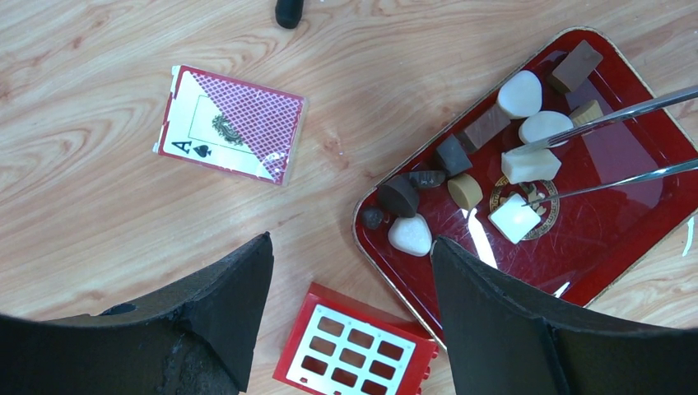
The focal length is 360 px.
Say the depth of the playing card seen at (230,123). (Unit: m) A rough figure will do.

~0.25 metres

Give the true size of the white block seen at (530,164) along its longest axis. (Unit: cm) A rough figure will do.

~4 centimetres

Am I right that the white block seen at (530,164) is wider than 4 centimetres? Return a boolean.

false

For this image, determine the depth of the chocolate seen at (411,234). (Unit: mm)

~256 millimetres

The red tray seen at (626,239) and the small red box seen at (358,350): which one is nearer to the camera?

the small red box

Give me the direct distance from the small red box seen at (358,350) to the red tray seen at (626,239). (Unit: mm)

~224 millimetres

